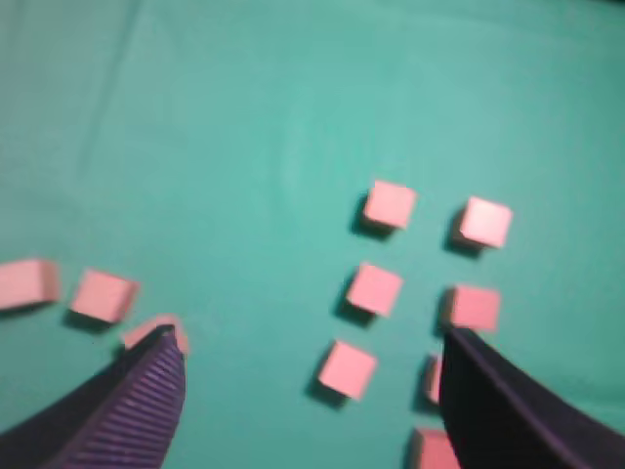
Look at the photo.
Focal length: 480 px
Give me the range from the camera to the surface at (375, 443). (Unit: mm) A rough figure will do. Say it as you would aloud.

three hundred twenty-nine millimetres

I'd like the distance from the camera to the surface at (188, 450). (Unit: mm) A rough figure will do. Say it as you would aloud.

three hundred twenty-seven millimetres

What is the distance between the camera and the surface at (99, 101), in mm? A rough figure will do. Say it as you would aloud.

three hundred sixty millimetres

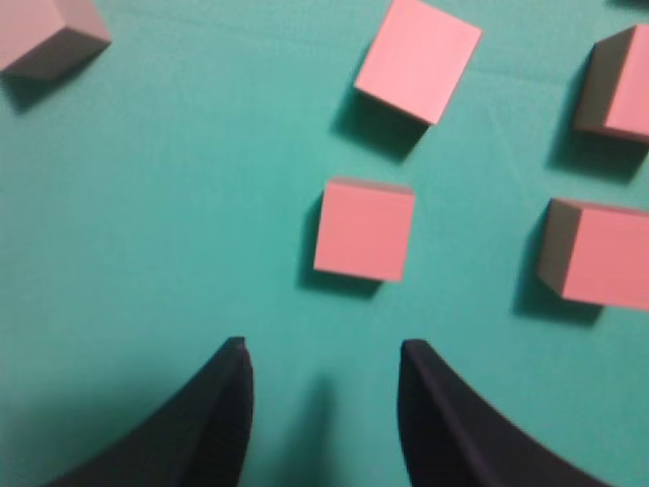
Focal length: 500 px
Give me the range from the camera to the surface at (150, 64). (Unit: mm) A rough figure will do. Say it as you would aloud.

one hundred ninety-two millimetres

I'd like the distance from the camera to the surface at (15, 42). (Unit: mm) A rough figure will do. Say it as you would aloud.

one hundred sixty-four millimetres

What is the distance between the camera and the surface at (55, 446), in mm? A rough figure will do. Say it as you would aloud.

two hundred twenty-three millimetres

